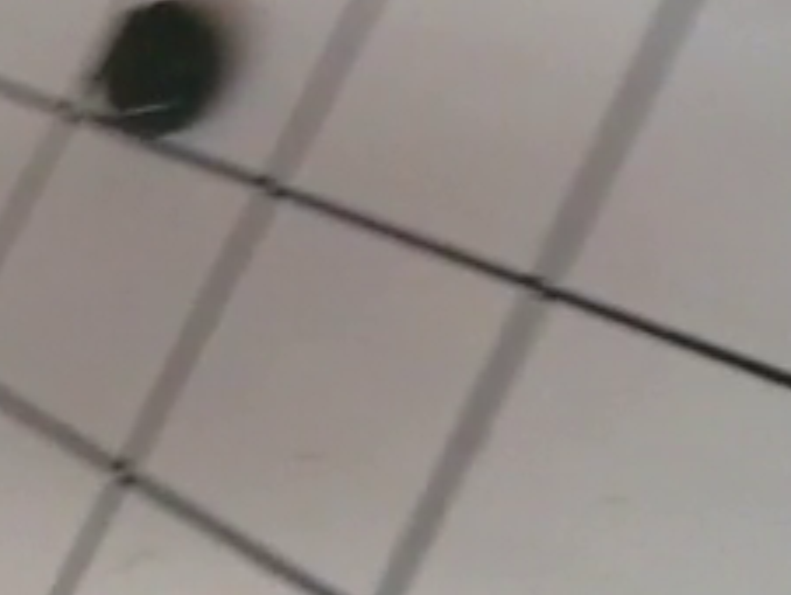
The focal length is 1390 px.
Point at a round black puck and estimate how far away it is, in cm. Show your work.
Location: (159, 61)
Endpoints: (161, 1), (161, 134)
Apparent size = 134 - 1 = 133 px
Physical size ≈ 4.7 cm
Depth = focal length * physical size / apparent size = 1390 * 4.7 / 133 = 49.1 cm
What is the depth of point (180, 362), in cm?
43.2
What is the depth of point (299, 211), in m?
0.427
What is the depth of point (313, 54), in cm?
44.7
